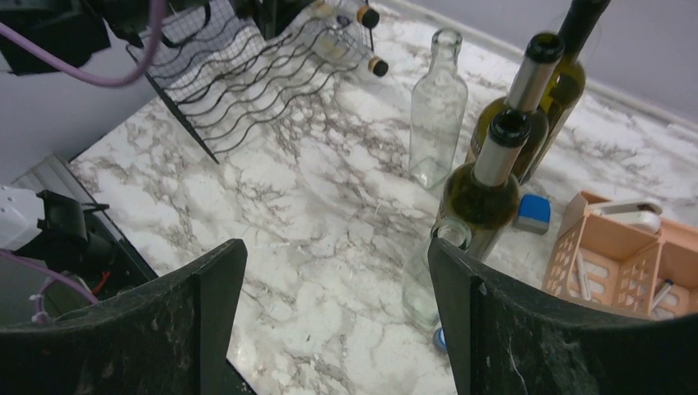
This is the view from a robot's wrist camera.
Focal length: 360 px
The along-axis distance from the fingertips to the wine bottle at (481, 199) works out to 12.8 centimetres.
In the pointing direction, the distance still to close between the jaws and the black cap at (509, 127) is 12.8 centimetres.
To grasp the wine bottle at (481, 199), the jaws have to slide right.
In the left-right direction, the black cap at (509, 127) is displaced from the claw by 12.3 centimetres to the right.
